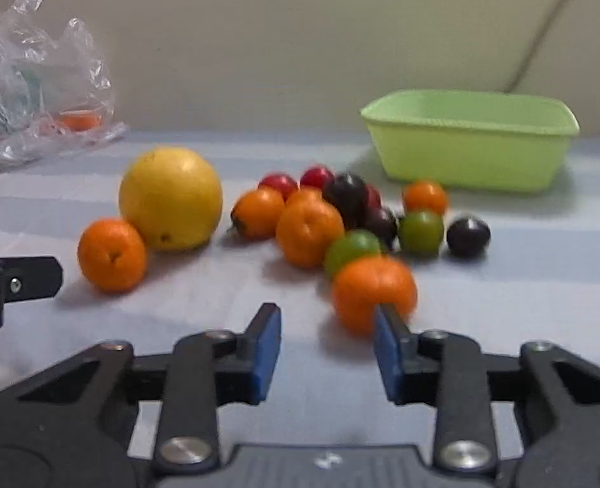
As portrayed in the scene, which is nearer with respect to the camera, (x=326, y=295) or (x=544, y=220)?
(x=326, y=295)

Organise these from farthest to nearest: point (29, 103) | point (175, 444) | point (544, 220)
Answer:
point (29, 103)
point (544, 220)
point (175, 444)

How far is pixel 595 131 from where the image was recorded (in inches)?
19.35

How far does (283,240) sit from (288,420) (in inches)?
4.59

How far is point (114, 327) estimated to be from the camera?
240mm

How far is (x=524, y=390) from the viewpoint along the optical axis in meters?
0.083

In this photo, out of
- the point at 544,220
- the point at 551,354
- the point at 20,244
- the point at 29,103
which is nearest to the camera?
the point at 551,354

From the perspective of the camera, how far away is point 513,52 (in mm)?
474

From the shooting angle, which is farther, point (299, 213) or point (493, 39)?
point (493, 39)

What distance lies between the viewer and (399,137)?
0.351 m

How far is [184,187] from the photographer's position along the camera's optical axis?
0.273 m

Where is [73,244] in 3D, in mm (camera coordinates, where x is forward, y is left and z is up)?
(325, 168, -3)

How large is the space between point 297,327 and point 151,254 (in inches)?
4.92

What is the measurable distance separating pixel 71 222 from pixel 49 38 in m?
0.372

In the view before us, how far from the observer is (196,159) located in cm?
28.6

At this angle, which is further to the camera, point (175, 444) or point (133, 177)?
point (133, 177)

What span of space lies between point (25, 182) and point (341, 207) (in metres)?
0.371

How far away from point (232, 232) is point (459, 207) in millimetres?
164

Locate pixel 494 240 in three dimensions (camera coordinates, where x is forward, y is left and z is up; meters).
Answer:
(0.286, -0.123, 0.001)

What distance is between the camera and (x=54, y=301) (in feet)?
0.862

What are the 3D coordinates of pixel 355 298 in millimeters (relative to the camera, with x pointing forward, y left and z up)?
(212, -25, -25)

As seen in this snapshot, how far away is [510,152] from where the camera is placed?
12.64 inches

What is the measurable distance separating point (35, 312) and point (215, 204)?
132 mm
